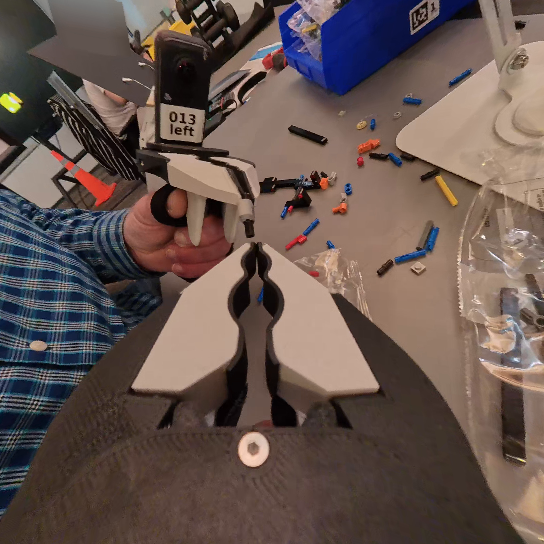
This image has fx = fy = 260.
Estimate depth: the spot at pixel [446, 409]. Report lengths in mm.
63 mm or so.
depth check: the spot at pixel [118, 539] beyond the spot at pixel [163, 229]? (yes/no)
No.
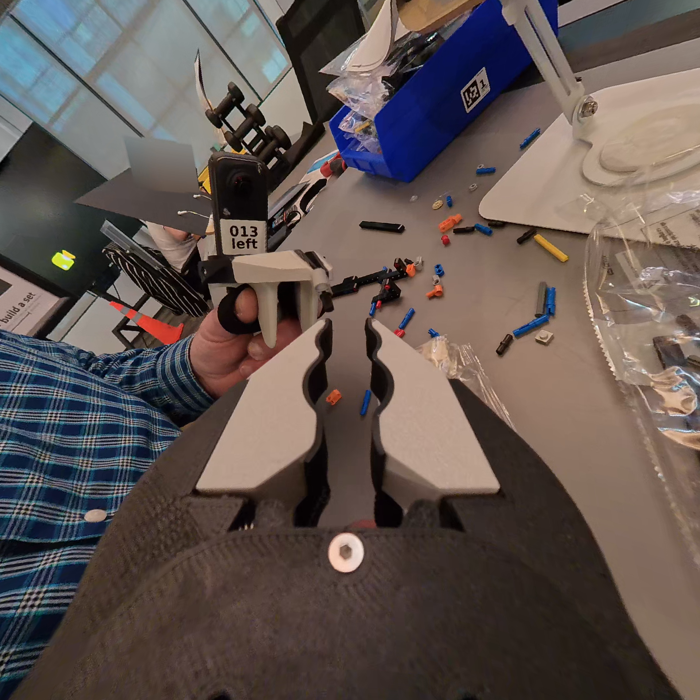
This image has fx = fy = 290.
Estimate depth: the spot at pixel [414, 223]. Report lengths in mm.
381 mm or so.
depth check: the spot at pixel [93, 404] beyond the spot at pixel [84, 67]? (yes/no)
No.
